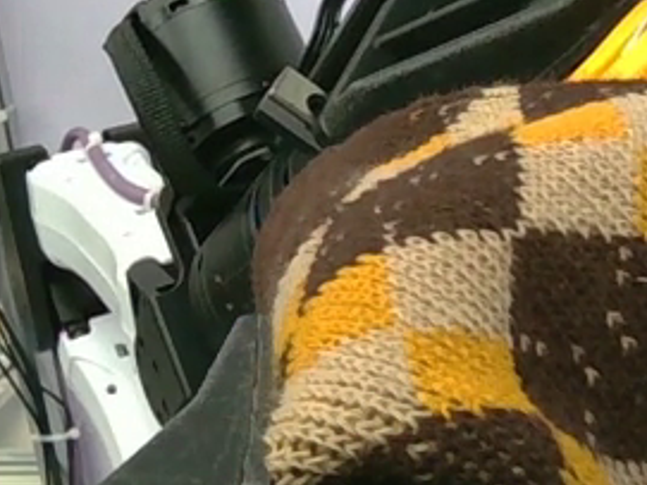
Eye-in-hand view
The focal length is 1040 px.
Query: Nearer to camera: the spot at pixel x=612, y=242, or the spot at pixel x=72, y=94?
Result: The spot at pixel x=612, y=242
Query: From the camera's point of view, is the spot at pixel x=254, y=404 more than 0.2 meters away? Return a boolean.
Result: False
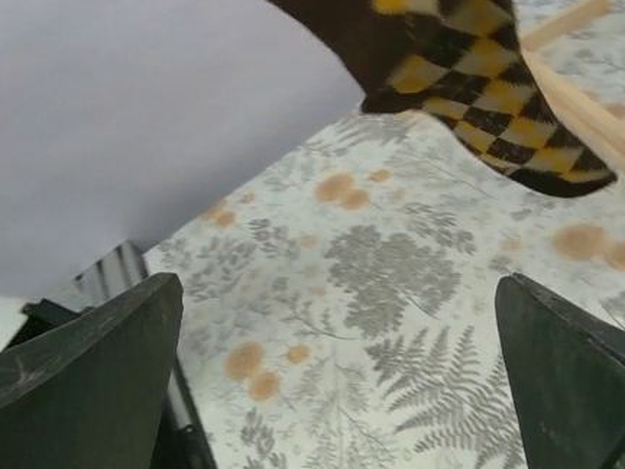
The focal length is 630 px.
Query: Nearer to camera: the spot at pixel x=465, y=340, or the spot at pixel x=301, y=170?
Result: The spot at pixel x=465, y=340
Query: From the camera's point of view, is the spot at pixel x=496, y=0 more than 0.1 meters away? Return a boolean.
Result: True
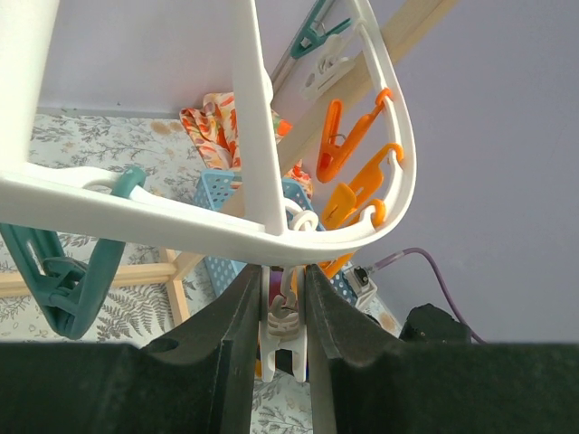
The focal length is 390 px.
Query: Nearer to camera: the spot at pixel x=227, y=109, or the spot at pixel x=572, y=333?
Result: The spot at pixel x=572, y=333
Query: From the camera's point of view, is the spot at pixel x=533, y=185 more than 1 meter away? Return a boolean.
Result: False
